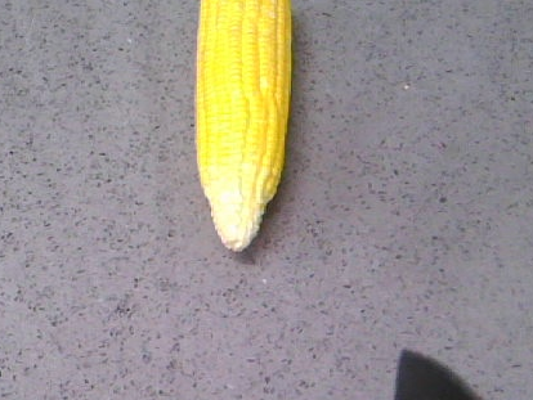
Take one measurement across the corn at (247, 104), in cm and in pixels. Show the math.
Actual size ≈ 4.6 cm
Endpoints: (196, 103), (288, 105)
Apparent size = √((288 − 196)² + (105 − 103)²) = 92 px
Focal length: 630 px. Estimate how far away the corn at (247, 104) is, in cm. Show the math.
Depth = focal length × actual size / apparent size = 630 × 4.6 / 92 = 31.5 cm
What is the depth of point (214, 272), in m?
0.301
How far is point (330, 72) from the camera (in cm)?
37.3
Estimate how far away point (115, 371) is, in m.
0.275
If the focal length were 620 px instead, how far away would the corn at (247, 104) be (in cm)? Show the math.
Depth = focal length × actual size / apparent size = 620 × 4.6 / 92 = 31.0 cm
